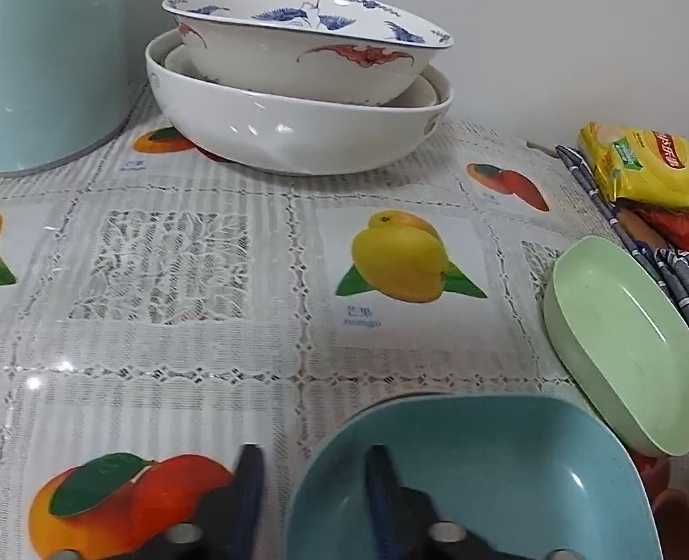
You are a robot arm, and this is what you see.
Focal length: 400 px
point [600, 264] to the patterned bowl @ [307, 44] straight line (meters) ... 0.242
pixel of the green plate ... [621, 339]
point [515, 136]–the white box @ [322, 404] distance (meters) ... not in frame
